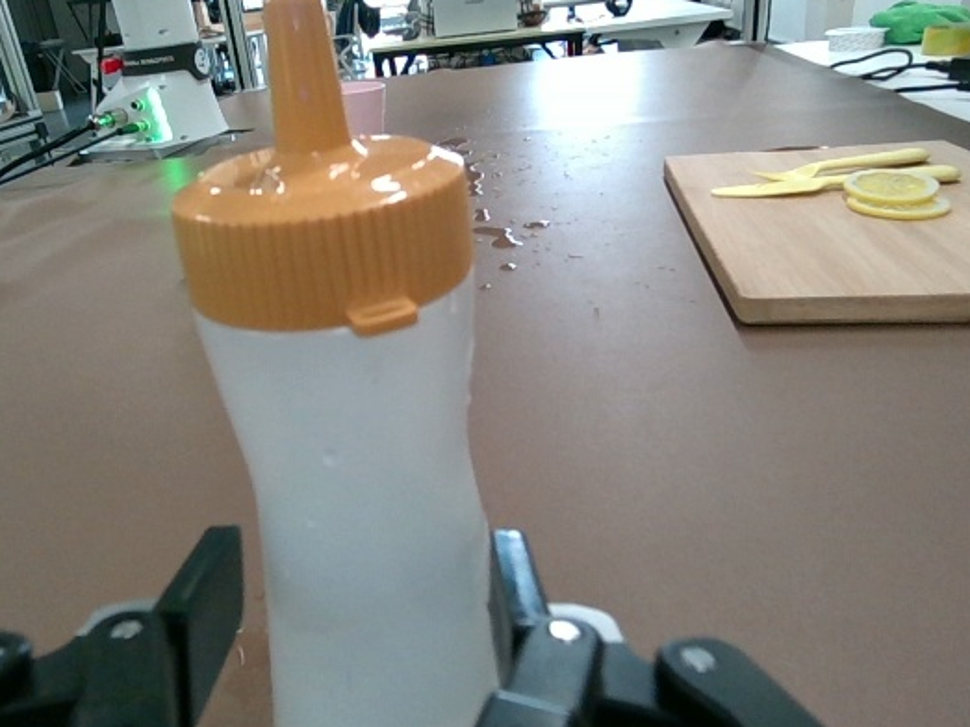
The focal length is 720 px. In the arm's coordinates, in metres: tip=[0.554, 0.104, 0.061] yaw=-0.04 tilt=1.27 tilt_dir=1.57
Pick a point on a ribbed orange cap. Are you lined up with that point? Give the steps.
Ribbed orange cap: at (323, 230)
Where the gripper would land if it went straight down: (369, 564)
Gap right in the image ≈ 0.007 m, after correcting for the viewing angle (in raw pixels, the point is left of the landing spot)
Gap up in the image ≈ -0.021 m, after correcting for the viewing angle (in raw pixels, the point is above the landing spot)
Image right, in the arm's axes = (cos(yaw), sin(yaw)) = (cos(-0.04), sin(-0.04)) = (0.999, -0.040)
Image up, in the arm's axes = (-sin(yaw), cos(yaw)) = (0.040, 0.999)
Move = gap right · image right + gap up · image up = 0.007 · (0.999, -0.040) + (-0.021) · (0.040, 0.999) = (0.006, -0.021) m
Target = tip + move = (0.554, 0.104) + (0.006, -0.021) = (0.560, 0.083) m
Length of the move = √(0.006² + (-0.021)²) = 0.022 m
Lined up (within 0.02 m)? 0.022 ≥ 0.02, so no
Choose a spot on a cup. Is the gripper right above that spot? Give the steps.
Cup: at (364, 97)
Where the gripper would land if it went straight down: (369, 564)
Gap right in the image ≈ -0.019 m
Gap up in the image ≈ 0.435 m
Image right, in the arm's axes = (cos(yaw), sin(yaw)) = (cos(-0.04), sin(-0.04)) = (0.999, -0.040)
Image up, in the arm's axes = (-sin(yaw), cos(yaw)) = (0.040, 0.999)
Move = gap right · image right + gap up · image up = -0.019 · (0.999, -0.040) + 0.435 · (0.040, 0.999) = (-0.002, 0.435) m
Target = tip + move = (0.554, 0.104) + (-0.002, 0.435) = (0.552, 0.539) m
Length of the move = √((-0.002)² + 0.435²) = 0.435 m
Lined up (within 0.02 m)? 0.435 ≥ 0.02, so no
